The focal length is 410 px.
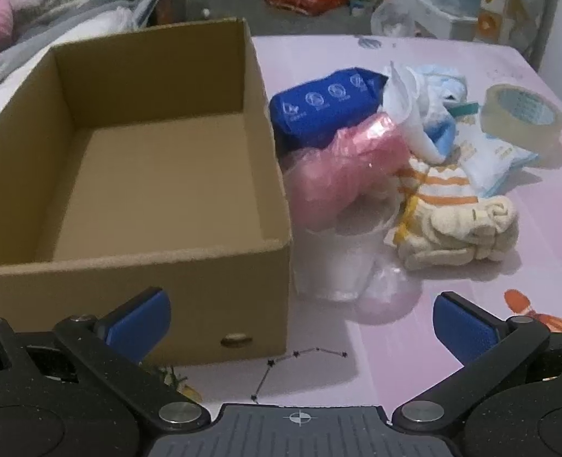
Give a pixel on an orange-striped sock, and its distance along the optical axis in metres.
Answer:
[443, 182], 0.316 metres

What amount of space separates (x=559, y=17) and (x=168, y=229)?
1187mm

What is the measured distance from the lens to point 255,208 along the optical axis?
0.349 m

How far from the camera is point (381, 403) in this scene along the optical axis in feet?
0.776

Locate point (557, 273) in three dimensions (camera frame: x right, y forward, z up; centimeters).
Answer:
(23.5, 29.2, -4.3)

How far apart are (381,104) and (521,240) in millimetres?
177

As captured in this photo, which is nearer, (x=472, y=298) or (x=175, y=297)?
(x=175, y=297)

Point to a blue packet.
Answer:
(322, 105)

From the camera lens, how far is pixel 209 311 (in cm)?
21.1

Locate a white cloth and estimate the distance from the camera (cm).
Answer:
[410,105], 32.1 cm

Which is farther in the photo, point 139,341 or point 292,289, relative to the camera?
point 292,289

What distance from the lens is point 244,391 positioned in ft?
0.803

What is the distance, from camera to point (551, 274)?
0.294 metres

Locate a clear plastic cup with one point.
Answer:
(339, 264)

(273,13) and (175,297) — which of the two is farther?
(273,13)

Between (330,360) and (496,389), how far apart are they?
200 millimetres

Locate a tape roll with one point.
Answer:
[522,119]

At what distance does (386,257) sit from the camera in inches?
12.40

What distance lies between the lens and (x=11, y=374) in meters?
0.066

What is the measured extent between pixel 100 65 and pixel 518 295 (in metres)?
0.463

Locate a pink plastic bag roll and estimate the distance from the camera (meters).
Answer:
(344, 166), 0.294 meters

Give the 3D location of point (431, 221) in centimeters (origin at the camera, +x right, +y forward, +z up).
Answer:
(10.7, 28.2, 0.4)

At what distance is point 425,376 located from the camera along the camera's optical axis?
0.247 m
